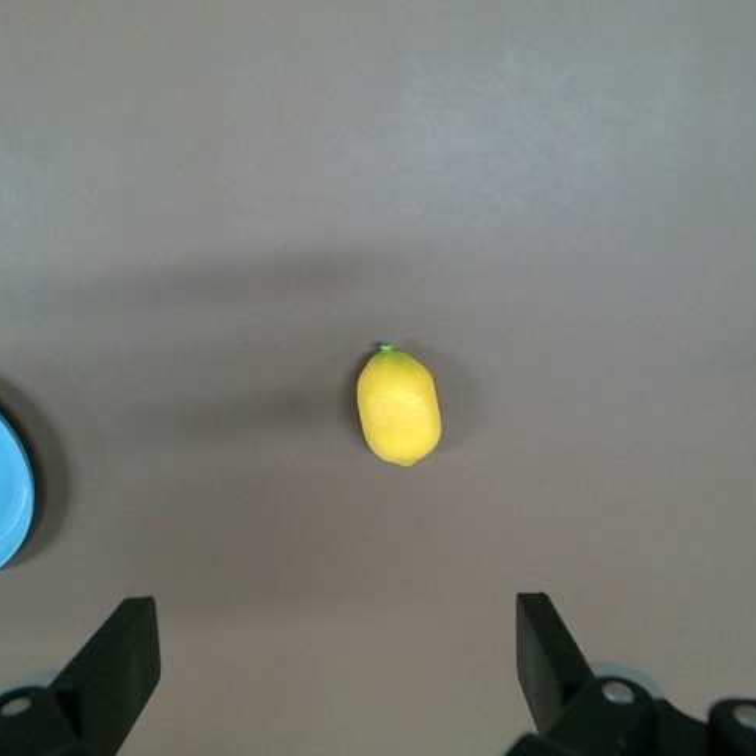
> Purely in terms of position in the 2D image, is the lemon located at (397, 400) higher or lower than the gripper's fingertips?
Higher.
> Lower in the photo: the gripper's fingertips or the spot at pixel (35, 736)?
The spot at pixel (35, 736).
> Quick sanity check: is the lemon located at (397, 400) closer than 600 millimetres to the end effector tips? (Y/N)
Y.
